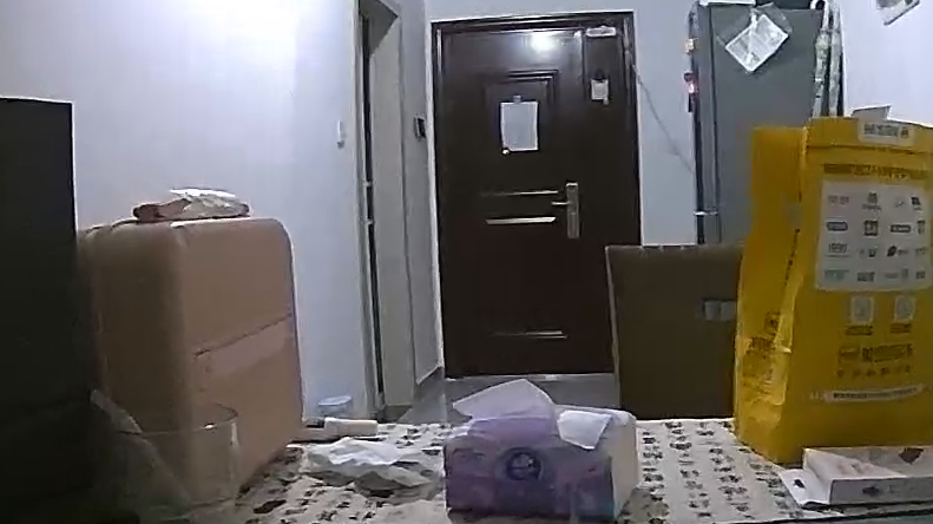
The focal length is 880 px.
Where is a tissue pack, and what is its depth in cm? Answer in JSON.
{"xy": [523, 452], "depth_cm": 65.7}
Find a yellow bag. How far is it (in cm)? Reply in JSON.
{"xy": [838, 299], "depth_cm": 73.9}
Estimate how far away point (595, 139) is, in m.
4.891
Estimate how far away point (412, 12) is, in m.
4.638
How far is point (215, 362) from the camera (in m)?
0.656
